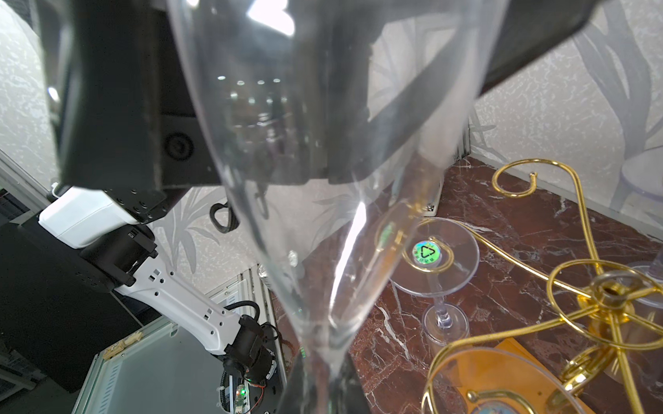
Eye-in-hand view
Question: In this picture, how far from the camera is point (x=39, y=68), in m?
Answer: 0.471 m

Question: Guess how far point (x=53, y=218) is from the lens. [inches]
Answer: 10.9 in

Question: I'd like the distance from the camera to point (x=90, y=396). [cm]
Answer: 67.5 cm

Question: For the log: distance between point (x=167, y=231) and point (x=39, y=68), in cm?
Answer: 38.7 cm

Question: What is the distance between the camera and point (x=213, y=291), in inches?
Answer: 31.9 in

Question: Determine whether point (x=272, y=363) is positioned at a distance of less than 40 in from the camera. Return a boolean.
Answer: true

